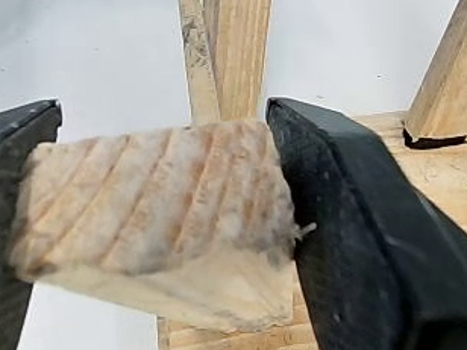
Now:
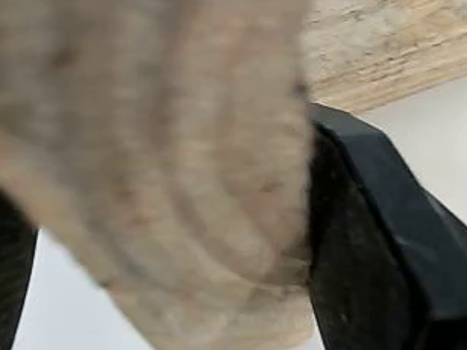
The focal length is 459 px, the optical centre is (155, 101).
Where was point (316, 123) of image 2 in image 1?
on the gripper
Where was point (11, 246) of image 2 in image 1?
on the gripper
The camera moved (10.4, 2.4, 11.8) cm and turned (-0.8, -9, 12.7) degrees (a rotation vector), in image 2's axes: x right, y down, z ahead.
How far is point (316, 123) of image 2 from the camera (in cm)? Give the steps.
Same point in image 1: it moves with the camera, so can't triangulate
Depth ≈ 7.2 cm
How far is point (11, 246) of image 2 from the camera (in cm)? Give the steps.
Same point in image 1: it moves with the camera, so can't triangulate
Depth ≈ 7.2 cm
